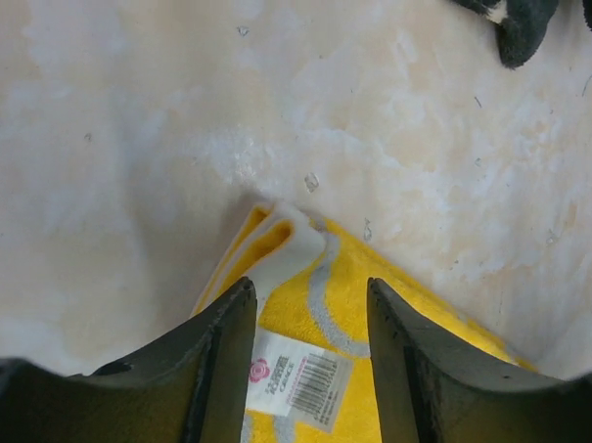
The arm's lateral step to align the jaws with the yellow towel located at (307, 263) is 0.1 centimeters to the left.
Along the gripper's pointing direction, the yellow towel lies ahead of the fingertips by 1.3 centimeters.
